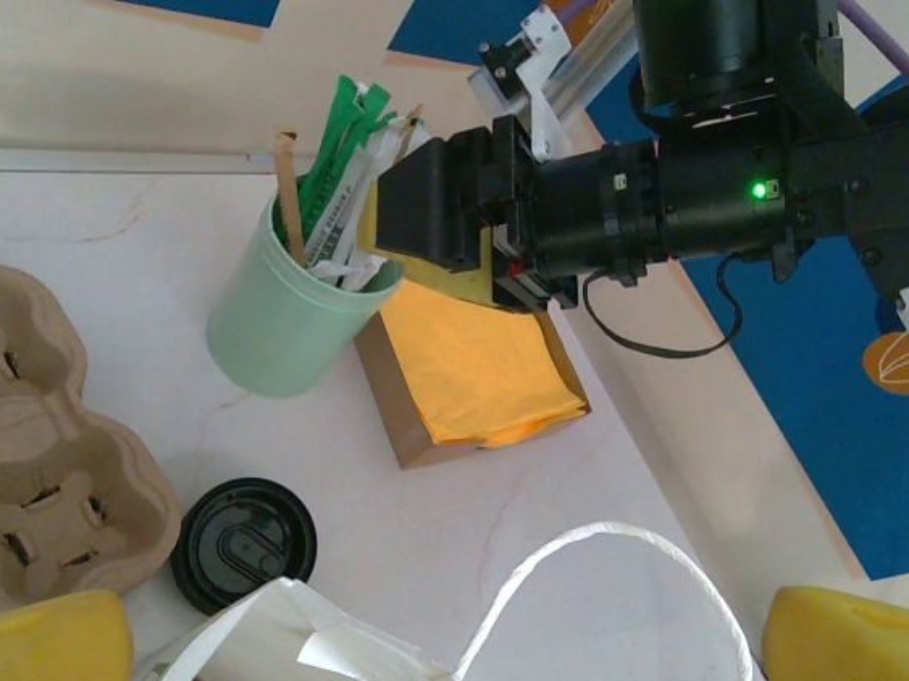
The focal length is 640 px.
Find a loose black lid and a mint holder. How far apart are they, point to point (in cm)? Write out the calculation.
Loose black lid: pixel (241, 546), depth ≈ 42.5 cm
Mint holder: pixel (281, 315), depth ≈ 43.5 cm
Difference across the image ≈ 15.8 cm
Depth difference = 43.5 - 42.5 = 1.0 cm
Distance = √(difference across the image² + depth difference²) = √(15.8² + 1.0²) = 15.8 cm
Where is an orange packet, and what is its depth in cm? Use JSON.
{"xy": [475, 363], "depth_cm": 61.3}
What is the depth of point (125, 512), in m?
0.374
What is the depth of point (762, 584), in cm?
74.0
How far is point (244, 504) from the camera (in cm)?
43.3
